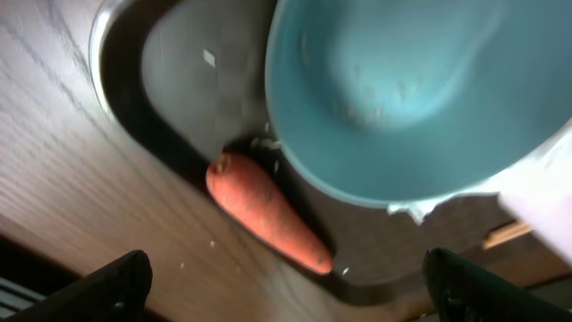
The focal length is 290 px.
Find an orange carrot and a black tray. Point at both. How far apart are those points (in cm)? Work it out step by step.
Orange carrot: pixel (243, 189), depth: about 14.5 cm
Black tray: pixel (206, 117), depth: about 14.7 cm
Difference in the image plane: about 4.1 cm
Depth difference = 14.7 - 14.5 = 0.2 cm
Distance = sqrt(difference in the image plane^2 + depth difference^2) = sqrt(4.1^2 + 0.2^2) = 4.1 cm
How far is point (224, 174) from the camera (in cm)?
14.1
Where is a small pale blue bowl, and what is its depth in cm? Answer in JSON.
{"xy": [420, 86], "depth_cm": 14.3}
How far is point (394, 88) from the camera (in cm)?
14.4
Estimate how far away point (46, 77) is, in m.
0.129
